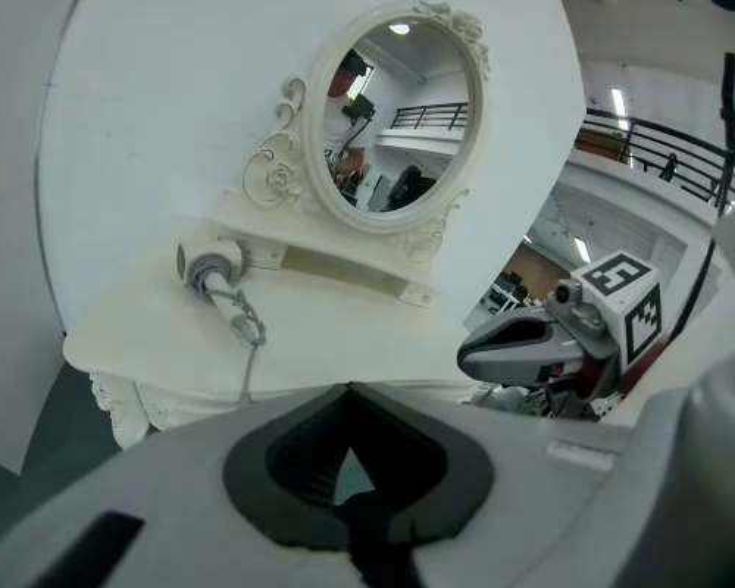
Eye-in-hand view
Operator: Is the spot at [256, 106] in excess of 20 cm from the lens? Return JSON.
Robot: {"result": true}
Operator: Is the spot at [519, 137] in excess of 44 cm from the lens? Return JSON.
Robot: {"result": true}
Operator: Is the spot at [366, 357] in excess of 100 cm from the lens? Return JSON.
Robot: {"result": false}
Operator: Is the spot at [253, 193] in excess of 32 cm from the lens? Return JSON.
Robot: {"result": true}
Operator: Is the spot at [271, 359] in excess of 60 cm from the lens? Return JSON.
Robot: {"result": false}
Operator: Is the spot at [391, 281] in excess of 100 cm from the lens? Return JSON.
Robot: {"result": false}
